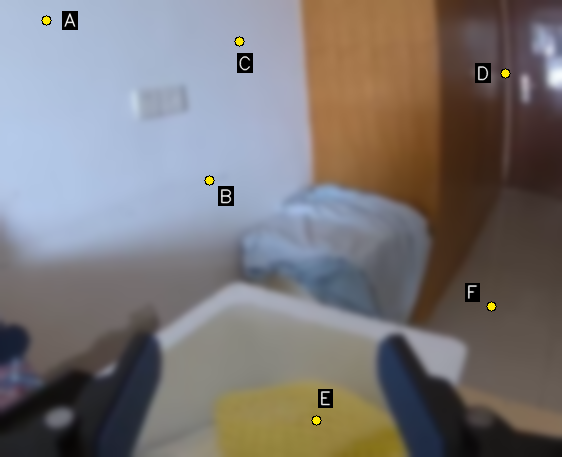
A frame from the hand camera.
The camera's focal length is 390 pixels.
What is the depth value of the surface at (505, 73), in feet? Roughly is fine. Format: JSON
{"estimate_ft": 10}
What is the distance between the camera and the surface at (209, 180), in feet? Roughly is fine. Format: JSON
{"estimate_ft": 4}
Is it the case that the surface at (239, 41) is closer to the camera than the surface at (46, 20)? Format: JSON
{"estimate": false}
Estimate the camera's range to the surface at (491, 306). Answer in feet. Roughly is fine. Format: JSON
{"estimate_ft": 6}
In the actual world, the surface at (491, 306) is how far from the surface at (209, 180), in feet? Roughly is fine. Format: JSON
{"estimate_ft": 5}
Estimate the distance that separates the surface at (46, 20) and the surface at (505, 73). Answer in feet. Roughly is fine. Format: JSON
{"estimate_ft": 12}
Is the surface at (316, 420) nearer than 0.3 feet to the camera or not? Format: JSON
{"estimate": false}
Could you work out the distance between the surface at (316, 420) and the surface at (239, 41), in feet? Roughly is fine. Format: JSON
{"estimate_ft": 4}
